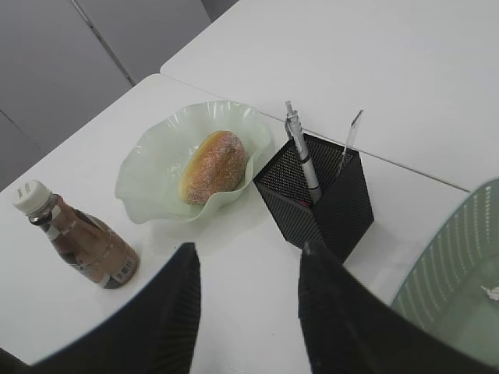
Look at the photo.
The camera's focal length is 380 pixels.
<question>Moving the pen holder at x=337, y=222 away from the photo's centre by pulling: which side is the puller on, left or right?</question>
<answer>Right</answer>
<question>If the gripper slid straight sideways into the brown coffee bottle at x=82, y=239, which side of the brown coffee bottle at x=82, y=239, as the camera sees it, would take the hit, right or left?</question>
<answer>Right</answer>
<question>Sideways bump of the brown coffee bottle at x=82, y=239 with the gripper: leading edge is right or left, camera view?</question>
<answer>Left</answer>
